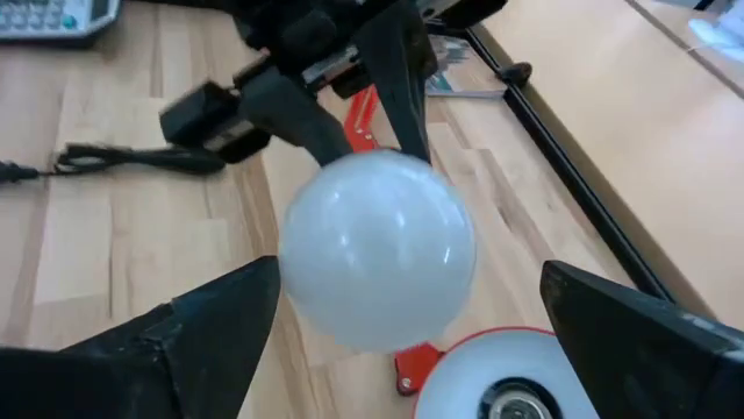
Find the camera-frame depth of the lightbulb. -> Approximately 116 mm
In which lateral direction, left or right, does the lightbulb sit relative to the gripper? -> Left
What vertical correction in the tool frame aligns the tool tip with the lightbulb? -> Up by 6 mm
